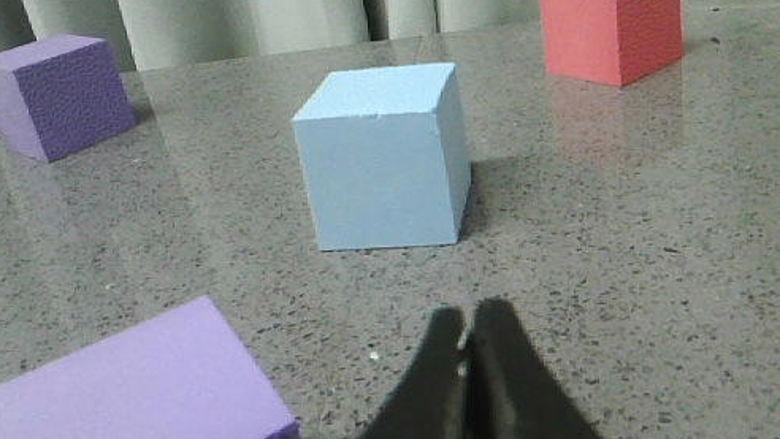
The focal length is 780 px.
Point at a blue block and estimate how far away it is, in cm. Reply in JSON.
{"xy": [378, 132], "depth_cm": 30.7}
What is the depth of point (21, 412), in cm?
16.5
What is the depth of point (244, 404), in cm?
15.9
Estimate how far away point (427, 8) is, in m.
0.630
